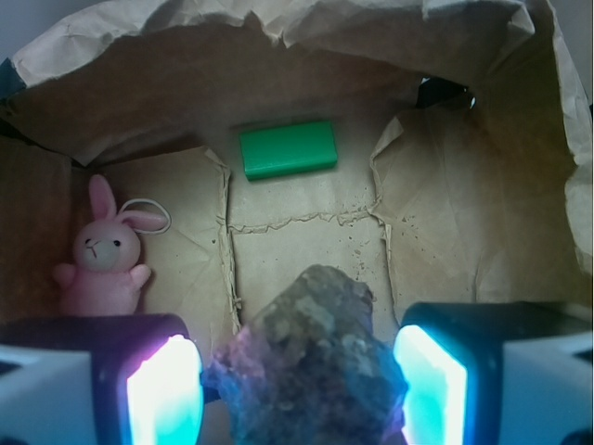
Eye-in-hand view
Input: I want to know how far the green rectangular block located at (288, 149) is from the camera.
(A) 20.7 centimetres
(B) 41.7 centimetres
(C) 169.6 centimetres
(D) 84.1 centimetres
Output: (A)
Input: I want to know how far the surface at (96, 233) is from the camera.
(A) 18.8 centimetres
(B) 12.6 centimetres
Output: (A)
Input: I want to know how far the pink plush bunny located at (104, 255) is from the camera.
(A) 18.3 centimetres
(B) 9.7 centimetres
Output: (A)
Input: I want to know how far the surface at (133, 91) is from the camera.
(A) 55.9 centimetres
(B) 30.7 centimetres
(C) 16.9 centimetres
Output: (C)
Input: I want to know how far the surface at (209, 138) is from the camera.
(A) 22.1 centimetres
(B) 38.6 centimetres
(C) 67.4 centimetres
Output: (A)
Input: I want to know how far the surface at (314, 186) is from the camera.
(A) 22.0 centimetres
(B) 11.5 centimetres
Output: (A)
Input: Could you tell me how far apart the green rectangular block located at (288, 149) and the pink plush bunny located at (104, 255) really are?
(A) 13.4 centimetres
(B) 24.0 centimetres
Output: (A)
